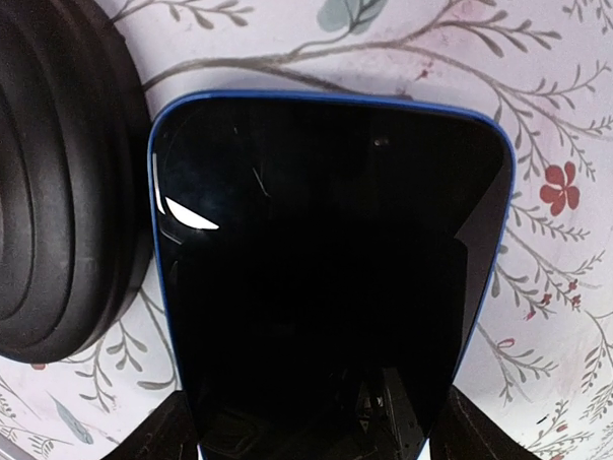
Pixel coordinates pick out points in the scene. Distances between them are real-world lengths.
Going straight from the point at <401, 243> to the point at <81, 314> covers 7 centimeters.
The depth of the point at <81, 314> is 6 centimeters.
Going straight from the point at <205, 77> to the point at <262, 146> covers 2 centimeters.
